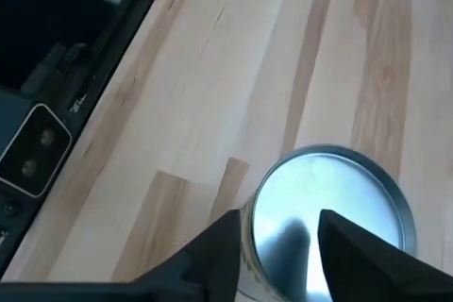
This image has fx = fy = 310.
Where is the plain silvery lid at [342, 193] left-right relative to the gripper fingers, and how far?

right 0.02 metres

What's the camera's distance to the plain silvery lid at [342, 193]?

about 0.12 metres

